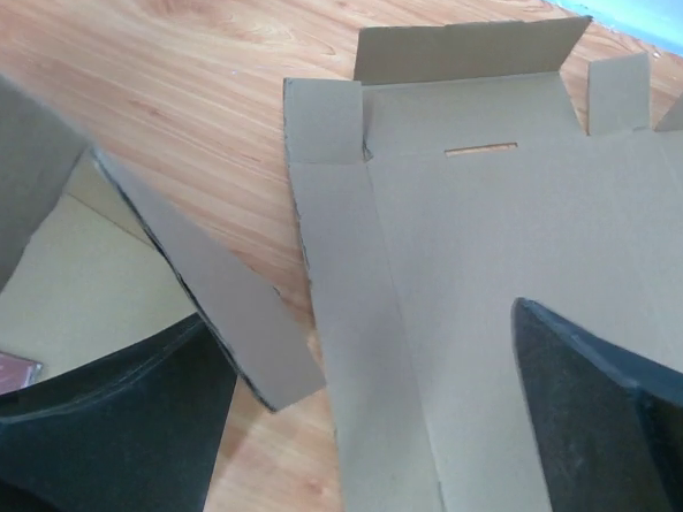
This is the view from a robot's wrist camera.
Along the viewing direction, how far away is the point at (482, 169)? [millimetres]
It's roughly 363 millimeters from the lens.
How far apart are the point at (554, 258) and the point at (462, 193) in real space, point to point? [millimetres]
Around 80 millimeters.
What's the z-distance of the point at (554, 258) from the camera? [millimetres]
It's 341 millimeters away.
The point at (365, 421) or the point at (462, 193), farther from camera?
That's the point at (462, 193).
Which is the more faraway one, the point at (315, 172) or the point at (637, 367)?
The point at (315, 172), I'd say.
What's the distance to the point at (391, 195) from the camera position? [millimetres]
That's 349 millimeters.
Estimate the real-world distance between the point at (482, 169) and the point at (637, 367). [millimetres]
293 millimeters or so.
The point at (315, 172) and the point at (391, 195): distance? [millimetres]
The distance is about 56 millimeters.
